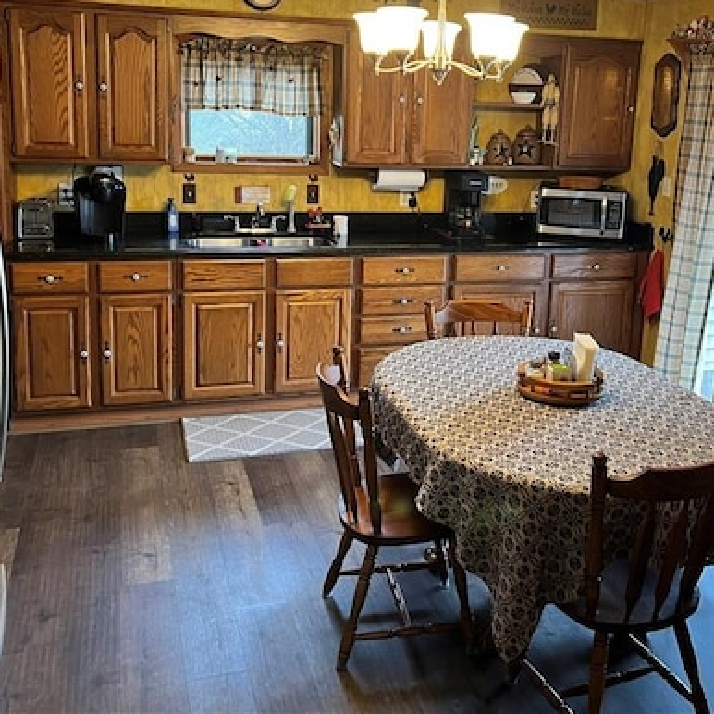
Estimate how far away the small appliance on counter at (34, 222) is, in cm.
455.9
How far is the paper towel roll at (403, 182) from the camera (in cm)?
534.0
